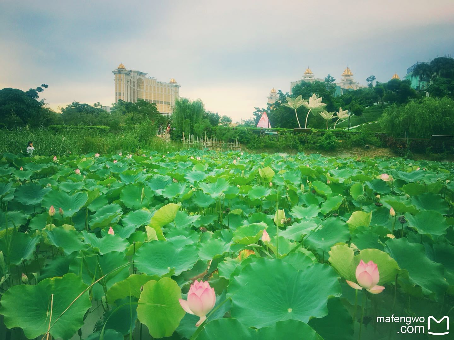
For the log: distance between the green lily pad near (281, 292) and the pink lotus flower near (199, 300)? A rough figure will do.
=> 0.3 m
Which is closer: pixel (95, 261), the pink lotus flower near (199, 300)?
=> The pink lotus flower near (199, 300)
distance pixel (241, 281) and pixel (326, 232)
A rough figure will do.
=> 0.6 m
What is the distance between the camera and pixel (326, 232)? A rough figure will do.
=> 1.6 m
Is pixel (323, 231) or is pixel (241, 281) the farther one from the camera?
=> Pixel (323, 231)
